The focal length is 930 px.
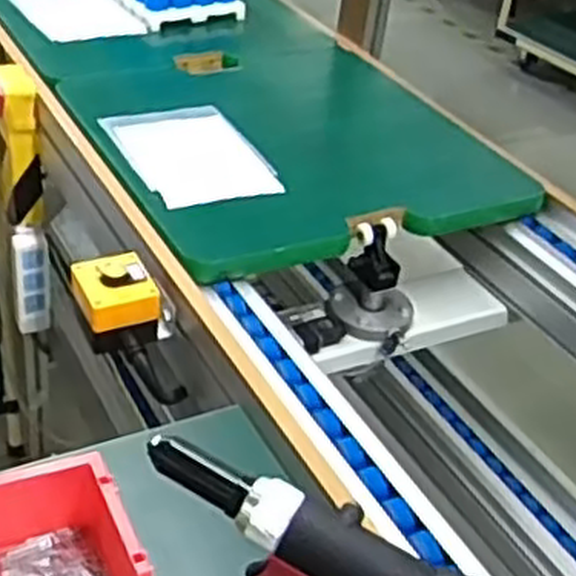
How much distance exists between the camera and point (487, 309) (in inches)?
48.33

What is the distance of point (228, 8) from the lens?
1.544m

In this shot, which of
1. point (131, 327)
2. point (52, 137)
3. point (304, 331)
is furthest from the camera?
point (52, 137)

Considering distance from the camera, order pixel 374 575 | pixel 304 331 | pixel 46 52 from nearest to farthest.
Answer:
pixel 374 575 → pixel 304 331 → pixel 46 52

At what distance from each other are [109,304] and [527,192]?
0.581 meters

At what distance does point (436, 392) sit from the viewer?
4.667 ft

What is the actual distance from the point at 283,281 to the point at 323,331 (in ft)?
2.165

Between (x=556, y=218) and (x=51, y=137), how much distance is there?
0.665 metres

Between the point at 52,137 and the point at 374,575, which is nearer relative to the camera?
the point at 374,575

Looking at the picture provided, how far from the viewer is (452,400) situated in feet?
4.638

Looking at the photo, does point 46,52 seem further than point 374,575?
Yes

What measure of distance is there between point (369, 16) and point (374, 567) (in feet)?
3.913

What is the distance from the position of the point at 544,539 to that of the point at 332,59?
0.798 m

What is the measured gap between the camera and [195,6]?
4.980 ft

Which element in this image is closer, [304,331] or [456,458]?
[304,331]

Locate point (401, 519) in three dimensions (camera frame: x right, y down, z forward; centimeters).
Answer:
(9.3, 19.1, 77.4)

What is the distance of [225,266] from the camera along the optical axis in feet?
3.317

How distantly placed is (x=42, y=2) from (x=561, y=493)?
3.657 feet

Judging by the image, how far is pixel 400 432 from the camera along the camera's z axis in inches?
56.36

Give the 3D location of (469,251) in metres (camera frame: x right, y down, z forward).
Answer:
(0.231, -0.047, 1.225)

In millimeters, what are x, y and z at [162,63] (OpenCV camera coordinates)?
(-204, -362, 1507)

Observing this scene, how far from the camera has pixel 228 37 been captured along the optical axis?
154.3 cm

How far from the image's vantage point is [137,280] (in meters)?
0.944
